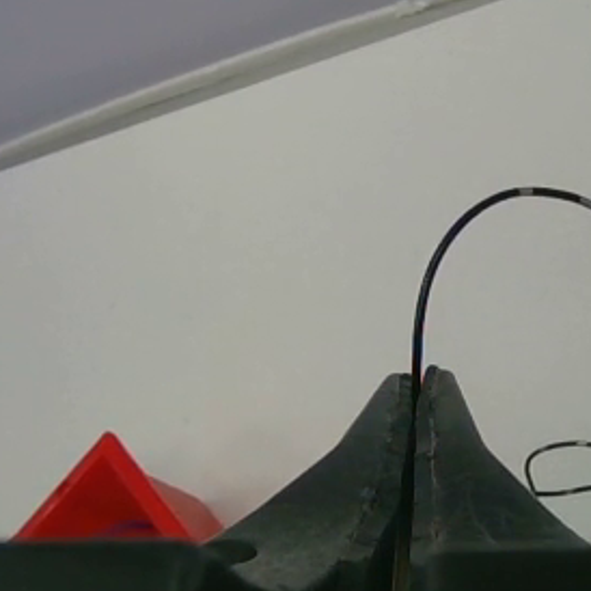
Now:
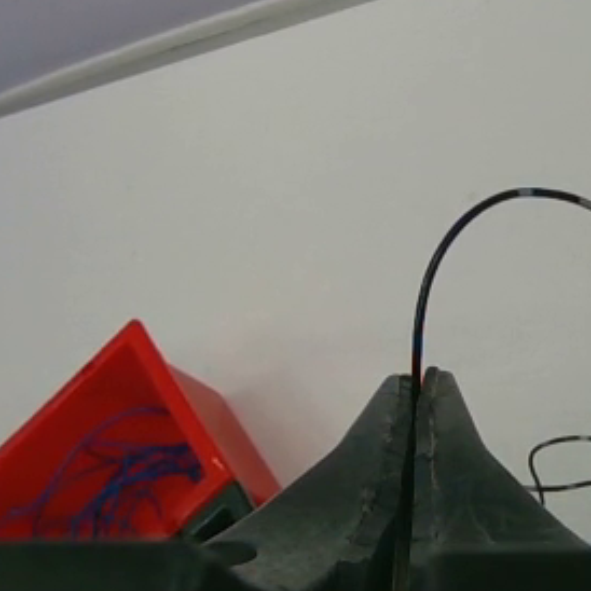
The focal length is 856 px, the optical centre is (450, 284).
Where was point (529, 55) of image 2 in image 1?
[492, 102]
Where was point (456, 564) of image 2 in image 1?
on the gripper
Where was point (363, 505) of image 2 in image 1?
on the gripper
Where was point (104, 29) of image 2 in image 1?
[79, 89]
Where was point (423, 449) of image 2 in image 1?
on the gripper
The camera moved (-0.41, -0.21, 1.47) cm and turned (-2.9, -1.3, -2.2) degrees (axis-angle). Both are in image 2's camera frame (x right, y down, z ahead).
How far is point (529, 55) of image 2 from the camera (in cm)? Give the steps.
In image 1: (492, 102)
Lens distortion: small
Corrected for the turn = (492, 102) rotated by (2.9, 1.3, 2.2) degrees = (520, 58)
Shift in x = 520 - 529 = -9 px, too small to triangulate
Estimated depth ≈ 52.5 cm
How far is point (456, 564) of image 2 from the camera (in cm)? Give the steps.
In image 1: it moves with the camera, so can't triangulate
Estimated depth ≈ 3.4 cm
